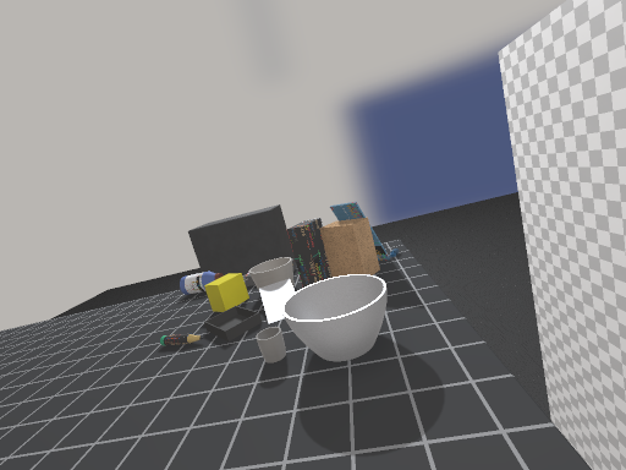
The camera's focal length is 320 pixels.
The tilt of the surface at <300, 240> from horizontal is 90°.
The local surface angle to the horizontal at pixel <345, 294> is 70°.
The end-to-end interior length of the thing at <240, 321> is 88 millimetres.
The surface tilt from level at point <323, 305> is 67°.
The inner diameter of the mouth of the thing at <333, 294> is 135 millimetres.
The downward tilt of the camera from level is 10°.
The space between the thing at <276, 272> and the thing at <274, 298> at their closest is 21 millimetres.
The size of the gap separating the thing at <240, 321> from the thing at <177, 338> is 21 millimetres.
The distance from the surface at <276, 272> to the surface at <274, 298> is 74 millimetres.
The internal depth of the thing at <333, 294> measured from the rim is 70 millimetres.
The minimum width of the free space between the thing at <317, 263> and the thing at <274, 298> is 29 millimetres.
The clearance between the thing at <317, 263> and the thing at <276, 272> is 23 millimetres.
